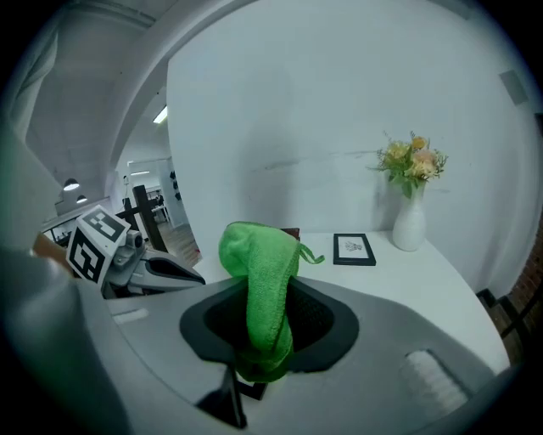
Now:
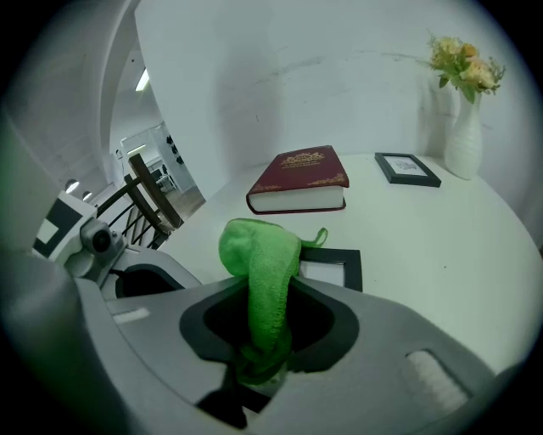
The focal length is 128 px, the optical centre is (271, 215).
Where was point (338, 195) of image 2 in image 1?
hidden
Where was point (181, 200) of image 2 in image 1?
[172, 235]
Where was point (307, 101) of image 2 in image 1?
[286, 192]
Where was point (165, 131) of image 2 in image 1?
[170, 166]
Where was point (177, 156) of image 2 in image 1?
[177, 192]
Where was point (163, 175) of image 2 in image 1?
[159, 205]
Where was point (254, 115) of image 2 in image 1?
[248, 195]
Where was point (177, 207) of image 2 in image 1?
[167, 241]
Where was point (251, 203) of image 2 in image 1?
hidden
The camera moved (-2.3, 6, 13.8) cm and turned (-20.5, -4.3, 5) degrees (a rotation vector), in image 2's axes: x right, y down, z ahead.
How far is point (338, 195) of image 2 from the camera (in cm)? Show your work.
Same point in image 1: hidden, so can't triangulate
Estimated depth ≈ 16.7 cm
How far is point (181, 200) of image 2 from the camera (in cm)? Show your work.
Same point in image 1: (172, 235)
Lens distortion: too large to triangulate
Estimated depth ≈ 345.3 cm
